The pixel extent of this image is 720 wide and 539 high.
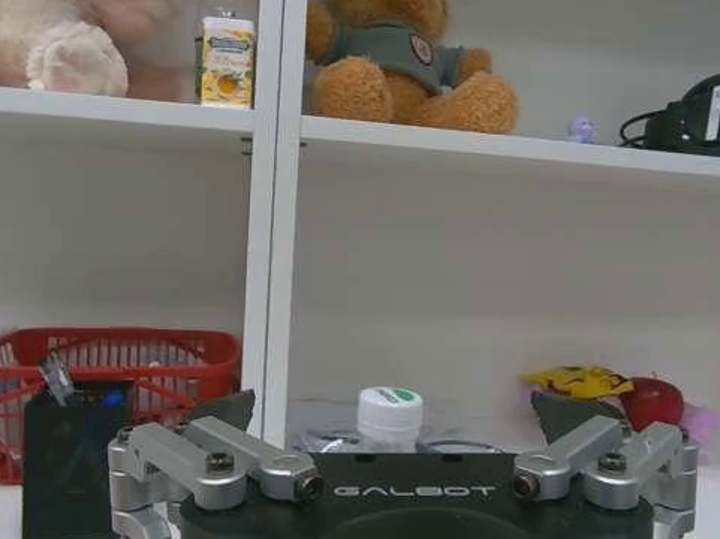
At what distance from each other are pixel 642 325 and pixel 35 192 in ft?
2.65

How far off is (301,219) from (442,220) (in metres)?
0.18

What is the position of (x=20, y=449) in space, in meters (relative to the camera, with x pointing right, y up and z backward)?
(-0.305, -0.162, -0.526)

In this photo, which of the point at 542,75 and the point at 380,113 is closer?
the point at 380,113

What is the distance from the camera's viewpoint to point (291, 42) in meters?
0.47

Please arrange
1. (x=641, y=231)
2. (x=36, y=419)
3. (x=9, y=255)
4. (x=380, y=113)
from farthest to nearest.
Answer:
(x=641, y=231) > (x=9, y=255) > (x=380, y=113) > (x=36, y=419)

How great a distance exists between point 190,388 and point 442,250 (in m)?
0.36

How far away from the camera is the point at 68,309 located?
26.86 inches

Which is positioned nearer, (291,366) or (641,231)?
(291,366)

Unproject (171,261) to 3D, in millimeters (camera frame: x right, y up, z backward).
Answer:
(-224, 10, -700)

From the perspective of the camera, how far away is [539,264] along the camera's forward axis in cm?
79.1

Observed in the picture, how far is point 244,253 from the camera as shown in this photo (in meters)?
0.72

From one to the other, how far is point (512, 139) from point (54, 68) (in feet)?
1.26

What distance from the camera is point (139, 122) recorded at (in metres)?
0.46

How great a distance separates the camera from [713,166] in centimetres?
56.1

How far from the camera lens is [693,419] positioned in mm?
693

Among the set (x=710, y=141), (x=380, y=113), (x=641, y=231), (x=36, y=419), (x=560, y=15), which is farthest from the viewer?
(x=641, y=231)

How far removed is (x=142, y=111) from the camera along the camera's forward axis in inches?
17.97

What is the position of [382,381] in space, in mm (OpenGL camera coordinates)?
(29, -146, -768)

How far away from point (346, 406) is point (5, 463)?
36.4 cm

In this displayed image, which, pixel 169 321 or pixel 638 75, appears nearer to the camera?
pixel 169 321

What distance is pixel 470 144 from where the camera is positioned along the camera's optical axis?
510 millimetres

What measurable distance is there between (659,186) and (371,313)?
0.39m
